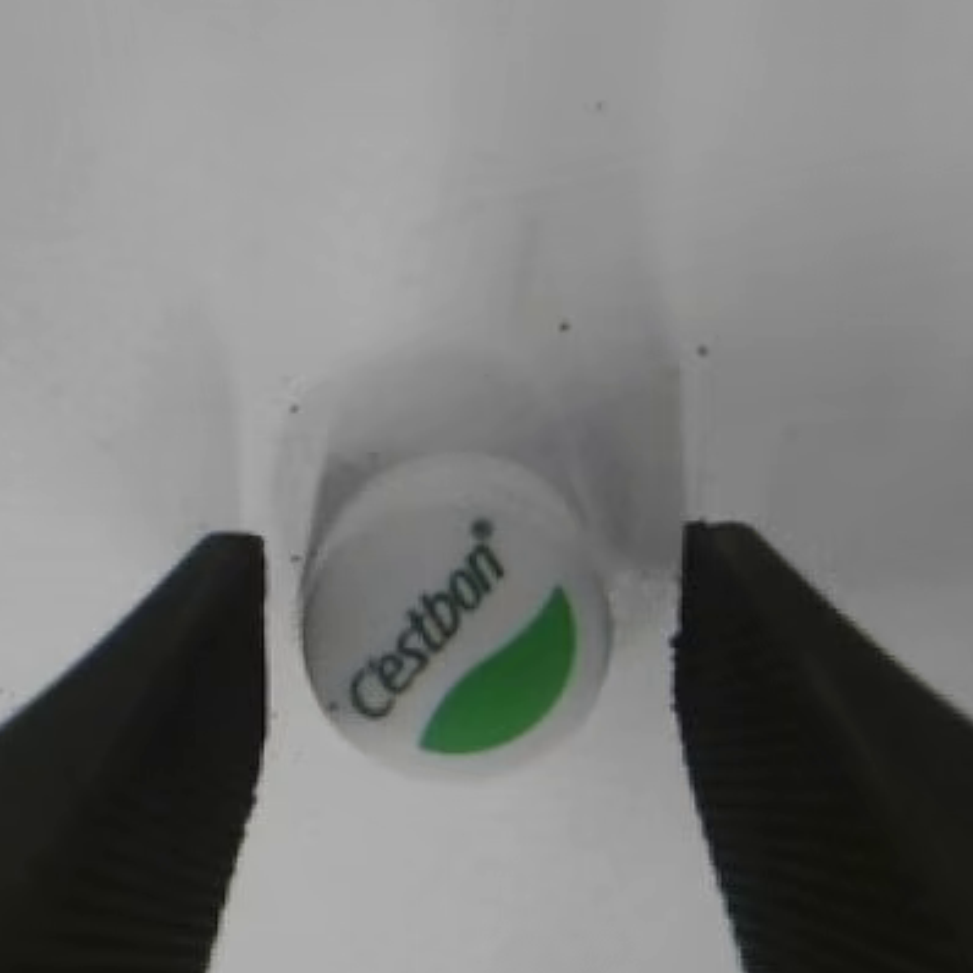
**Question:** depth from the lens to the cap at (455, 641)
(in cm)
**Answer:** Roughly 11.0 cm from the viewpoint.

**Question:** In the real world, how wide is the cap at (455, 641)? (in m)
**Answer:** Best guess: 0.029 m.

